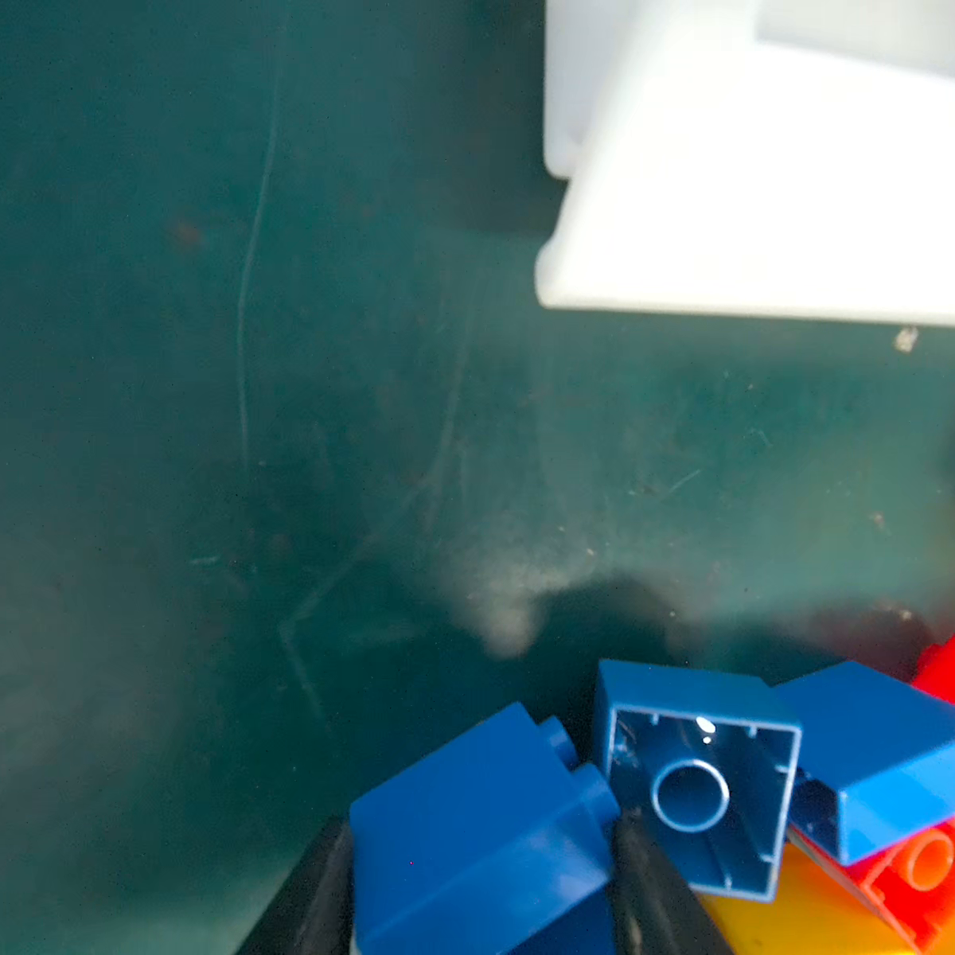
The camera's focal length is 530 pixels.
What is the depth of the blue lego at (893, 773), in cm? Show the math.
True size: about 3.3 cm
Endpoints: (884, 676), (900, 841)
Size in the image = sqrt((900 - 884)^2 + (841 - 676)^2) = 166 px
Depth = focal length * true size / size in the image = 530 * 3.3 / 166 = 10.5 cm
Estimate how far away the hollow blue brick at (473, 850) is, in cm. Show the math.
True size: about 4.2 cm
Endpoints: (355, 923), (598, 773)
Size in the image = sqrt((598 - 355)^2 + (923 - 773)^2) = 286 px
Depth = focal length * true size / size in the image = 530 * 4.2 / 286 = 7.8 cm
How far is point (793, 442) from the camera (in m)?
0.117
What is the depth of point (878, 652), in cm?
13.4
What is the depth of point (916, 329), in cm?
12.0
